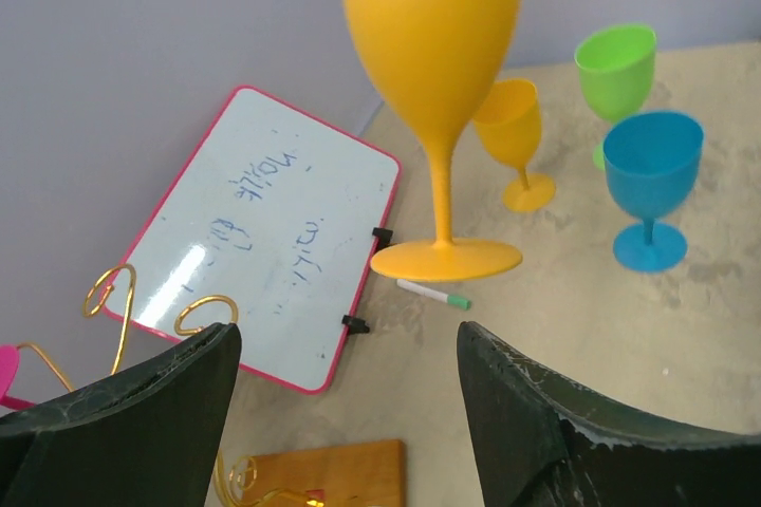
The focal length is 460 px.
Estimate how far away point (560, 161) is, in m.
0.67
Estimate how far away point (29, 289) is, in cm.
54.9
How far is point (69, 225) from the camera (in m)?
0.57
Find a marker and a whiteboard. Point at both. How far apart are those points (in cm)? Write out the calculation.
Marker: at (458, 301), depth ~ 59.8 cm
Whiteboard: at (256, 237), depth ~ 63.3 cm
Offset across the image ~ 28.8 cm
Depth offset = 63.3 - 59.8 = 3.5 cm
Total distance = sqrt(offset across the image**2 + depth offset**2) = sqrt(28.8**2 + 3.5**2) = 29.0 cm
